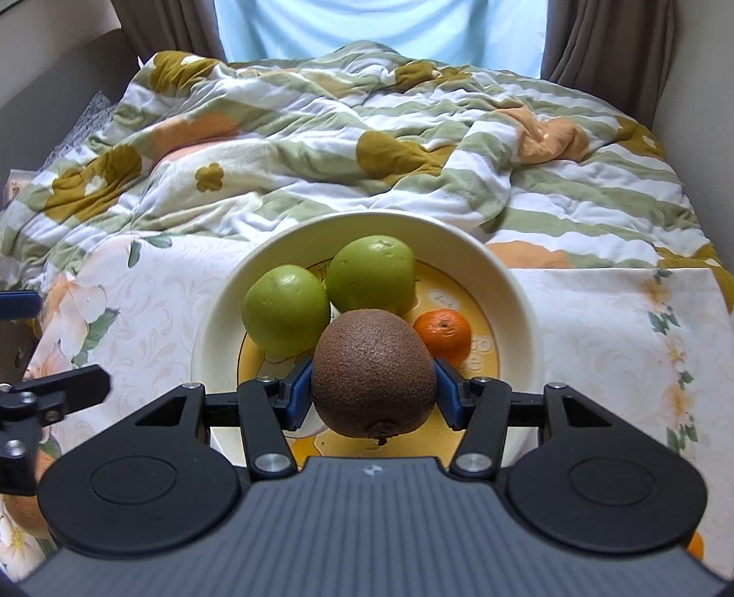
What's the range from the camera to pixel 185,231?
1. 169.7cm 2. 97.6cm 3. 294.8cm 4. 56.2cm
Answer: 4
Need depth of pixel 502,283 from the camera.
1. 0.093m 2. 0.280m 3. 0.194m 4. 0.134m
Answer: 3
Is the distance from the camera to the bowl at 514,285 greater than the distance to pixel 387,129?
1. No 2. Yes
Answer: 1
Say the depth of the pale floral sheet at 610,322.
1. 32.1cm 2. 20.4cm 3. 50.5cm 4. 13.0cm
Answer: 2
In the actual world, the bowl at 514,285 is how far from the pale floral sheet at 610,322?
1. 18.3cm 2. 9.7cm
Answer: 2
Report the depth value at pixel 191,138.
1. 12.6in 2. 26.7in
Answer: 2
